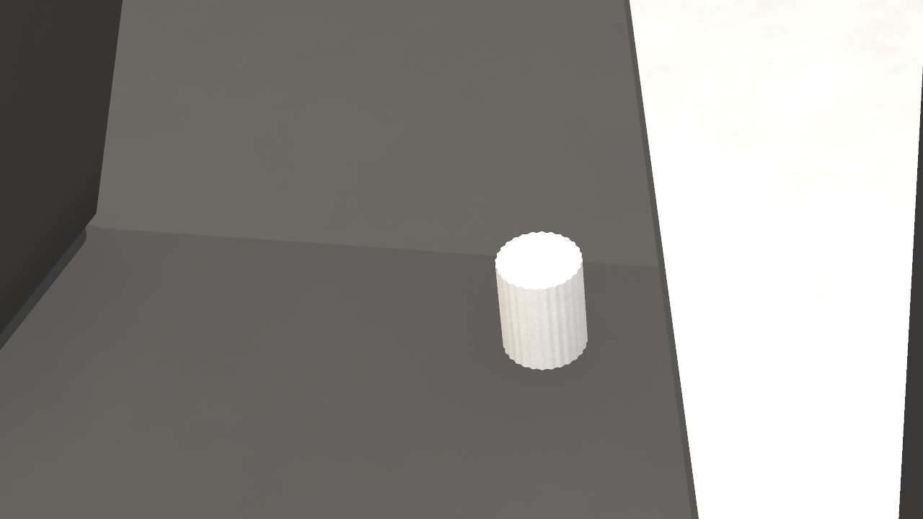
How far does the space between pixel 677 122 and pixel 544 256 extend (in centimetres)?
151.8

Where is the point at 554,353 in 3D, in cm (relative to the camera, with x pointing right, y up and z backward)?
(2.6, -2.6, -67.3)

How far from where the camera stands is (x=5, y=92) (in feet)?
2.008

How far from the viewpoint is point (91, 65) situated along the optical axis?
66.7 centimetres

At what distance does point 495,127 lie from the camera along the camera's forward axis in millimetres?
761

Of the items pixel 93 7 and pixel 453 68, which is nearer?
pixel 93 7

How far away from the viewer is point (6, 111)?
61.9cm

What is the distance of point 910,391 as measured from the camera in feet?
4.426

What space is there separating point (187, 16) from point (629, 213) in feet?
0.616

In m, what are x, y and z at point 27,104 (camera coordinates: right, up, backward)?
(-0.114, 0.041, -0.631)

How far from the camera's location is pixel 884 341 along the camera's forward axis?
6.343 ft

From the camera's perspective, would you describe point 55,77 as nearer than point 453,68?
Yes

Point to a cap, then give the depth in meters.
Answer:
(541, 300), 0.659 meters

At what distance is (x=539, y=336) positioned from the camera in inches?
26.29

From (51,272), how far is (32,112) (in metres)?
0.090

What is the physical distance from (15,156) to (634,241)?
7.37 inches

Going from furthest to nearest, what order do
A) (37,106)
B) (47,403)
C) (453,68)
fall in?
1. (453,68)
2. (47,403)
3. (37,106)

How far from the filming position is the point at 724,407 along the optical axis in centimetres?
189.2
